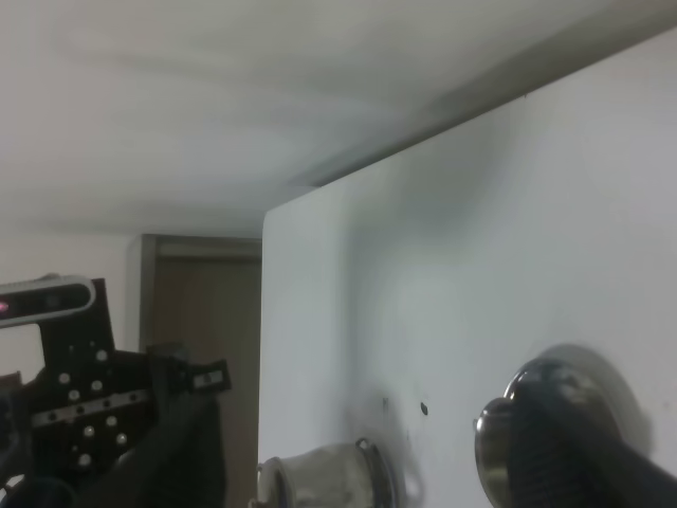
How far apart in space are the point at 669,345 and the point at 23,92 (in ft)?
1.505

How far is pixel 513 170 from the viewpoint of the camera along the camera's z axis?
1.339 ft

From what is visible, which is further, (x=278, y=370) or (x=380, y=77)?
(x=278, y=370)

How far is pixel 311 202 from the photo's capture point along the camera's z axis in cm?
80.7

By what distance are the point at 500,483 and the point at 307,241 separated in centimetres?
50.8

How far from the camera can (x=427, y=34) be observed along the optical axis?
1.228 ft

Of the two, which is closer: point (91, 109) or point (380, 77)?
point (380, 77)

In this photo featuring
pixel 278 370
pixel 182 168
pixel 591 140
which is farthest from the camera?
pixel 278 370

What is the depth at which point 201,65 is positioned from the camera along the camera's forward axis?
1.392 ft

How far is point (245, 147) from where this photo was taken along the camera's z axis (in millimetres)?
606

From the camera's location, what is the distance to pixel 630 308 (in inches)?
12.30

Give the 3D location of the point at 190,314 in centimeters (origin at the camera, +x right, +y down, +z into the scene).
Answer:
(-28.1, 11.0, 123.7)

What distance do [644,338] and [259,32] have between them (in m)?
0.265

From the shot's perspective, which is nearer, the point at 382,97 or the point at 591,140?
the point at 591,140

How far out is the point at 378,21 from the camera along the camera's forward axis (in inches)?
14.18

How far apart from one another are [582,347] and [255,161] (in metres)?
0.403

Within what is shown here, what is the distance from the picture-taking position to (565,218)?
361 mm

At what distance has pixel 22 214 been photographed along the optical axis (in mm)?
958

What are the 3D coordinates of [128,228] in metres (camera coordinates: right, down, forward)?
(-0.345, -0.050, 1.065)

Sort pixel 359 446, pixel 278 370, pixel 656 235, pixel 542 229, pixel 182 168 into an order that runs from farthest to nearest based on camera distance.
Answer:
pixel 278 370 → pixel 182 168 → pixel 359 446 → pixel 542 229 → pixel 656 235

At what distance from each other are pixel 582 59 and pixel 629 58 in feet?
0.267

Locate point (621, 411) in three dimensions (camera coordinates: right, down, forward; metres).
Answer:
(0.138, 0.074, 0.310)

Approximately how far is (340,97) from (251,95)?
6.6 centimetres
